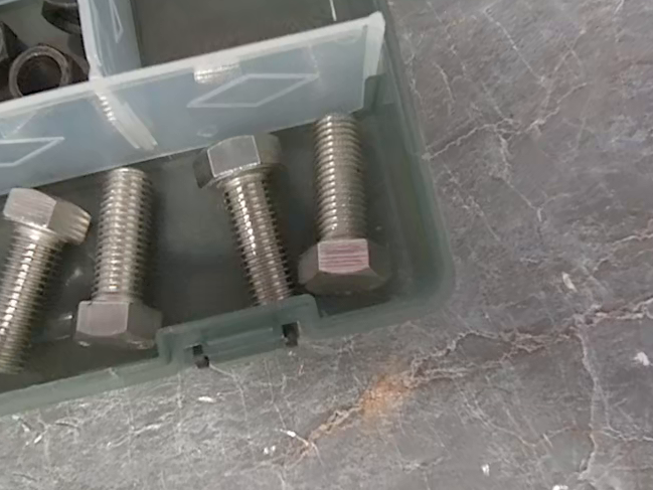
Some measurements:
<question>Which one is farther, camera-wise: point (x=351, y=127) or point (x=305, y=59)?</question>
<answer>My answer is point (x=351, y=127).</answer>
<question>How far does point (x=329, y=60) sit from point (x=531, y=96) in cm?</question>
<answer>I get 8.0 cm.</answer>
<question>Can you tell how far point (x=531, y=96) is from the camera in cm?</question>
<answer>About 22.2 cm from the camera.</answer>
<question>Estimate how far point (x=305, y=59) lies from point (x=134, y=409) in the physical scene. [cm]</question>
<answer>Roughly 11.2 cm.</answer>
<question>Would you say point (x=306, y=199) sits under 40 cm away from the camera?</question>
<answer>yes</answer>
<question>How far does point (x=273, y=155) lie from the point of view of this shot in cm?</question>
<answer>That's 20.0 cm.</answer>
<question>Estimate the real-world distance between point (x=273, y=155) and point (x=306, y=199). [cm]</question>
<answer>Around 1.8 cm, point to point.</answer>
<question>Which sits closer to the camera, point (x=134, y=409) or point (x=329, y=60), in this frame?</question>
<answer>It looks like point (x=329, y=60) is nearer.</answer>
